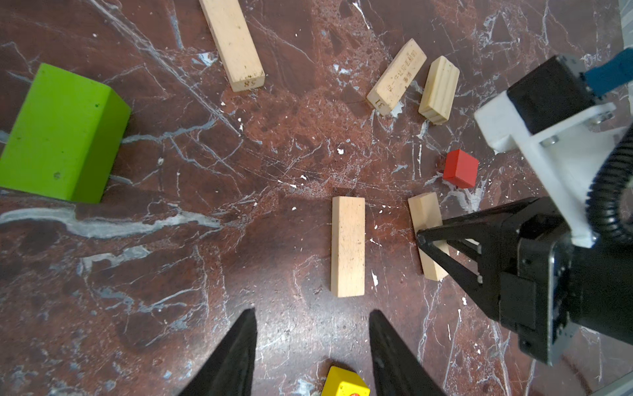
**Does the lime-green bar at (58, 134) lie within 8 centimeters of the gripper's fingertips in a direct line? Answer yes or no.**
no

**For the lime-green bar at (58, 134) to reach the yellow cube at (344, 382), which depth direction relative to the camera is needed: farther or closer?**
farther

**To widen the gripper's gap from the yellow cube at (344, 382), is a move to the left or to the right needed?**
left

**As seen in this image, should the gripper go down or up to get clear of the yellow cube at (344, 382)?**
up

